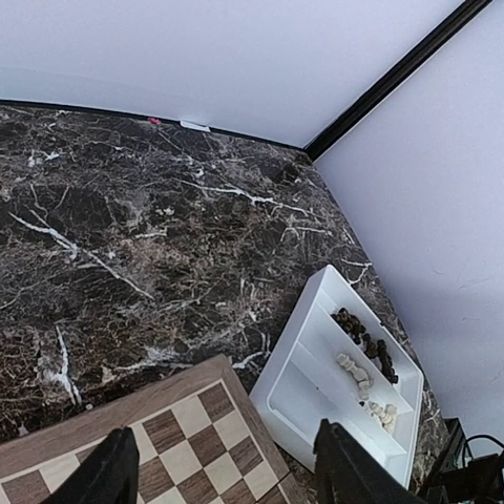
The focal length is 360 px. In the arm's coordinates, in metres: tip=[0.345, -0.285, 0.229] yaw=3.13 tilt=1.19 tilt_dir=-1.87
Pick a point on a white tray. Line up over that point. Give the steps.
White tray: pixel (301, 389)
Going straight down, the gripper lands at: (67, 466)
Error right in the picture ≈ 0.258 m
Error up in the picture ≈ 0.112 m
Picture right, in the arm's axes = (cos(yaw), sin(yaw)) = (cos(3.13), sin(3.13)) = (-1.000, 0.012)
Picture up, in the arm's axes = (-sin(yaw), cos(yaw)) = (-0.012, -1.000)
Move = error right × picture right + error up × picture up = 0.258 × (-1.000, 0.012) + 0.112 × (-0.012, -1.000) = (-0.259, -0.109) m
Goal = tip + move = (0.345, -0.285) + (-0.259, -0.109) = (0.086, -0.394) m
Distance to move = √((-0.259)² + (-0.109)²) = 0.281 m
Lined up before the move (within 0.02 m)? 0.281 ≥ 0.02, so no
